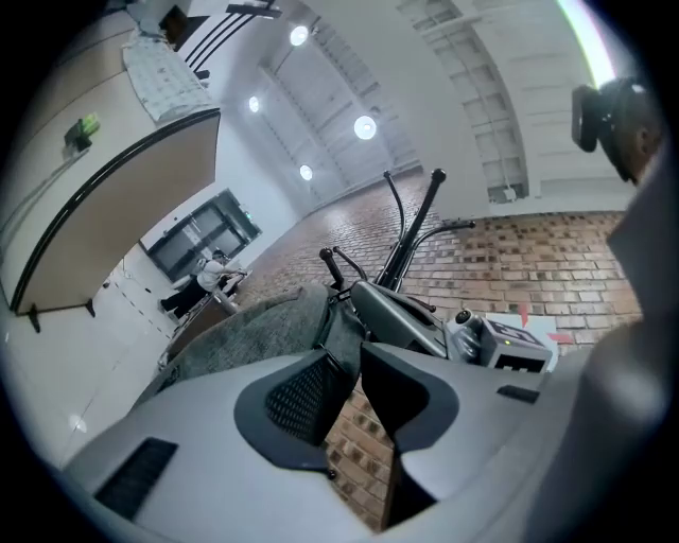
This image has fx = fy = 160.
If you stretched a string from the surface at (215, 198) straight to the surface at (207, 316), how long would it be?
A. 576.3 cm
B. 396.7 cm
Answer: B. 396.7 cm
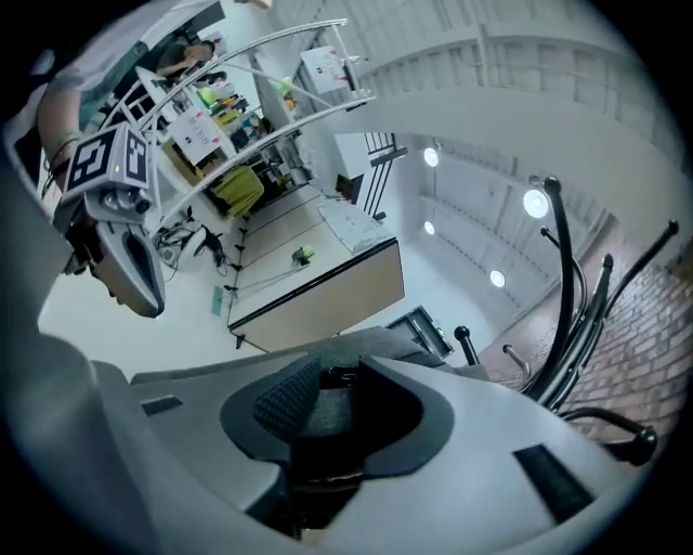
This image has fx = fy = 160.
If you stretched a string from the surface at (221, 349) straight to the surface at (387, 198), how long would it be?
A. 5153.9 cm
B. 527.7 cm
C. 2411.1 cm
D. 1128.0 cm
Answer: B. 527.7 cm
